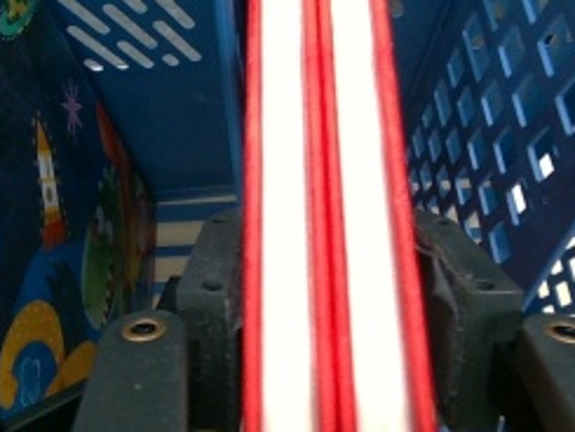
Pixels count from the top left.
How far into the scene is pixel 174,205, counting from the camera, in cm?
Roughly 33 cm from the viewpoint.
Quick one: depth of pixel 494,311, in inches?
Approximately 3 in.
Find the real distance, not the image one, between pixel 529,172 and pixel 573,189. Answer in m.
Around 0.02 m, point to point.
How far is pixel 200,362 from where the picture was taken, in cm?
Close to 8 cm.
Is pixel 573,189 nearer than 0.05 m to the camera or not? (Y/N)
N
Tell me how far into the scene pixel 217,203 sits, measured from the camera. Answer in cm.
Maybe 34 cm.
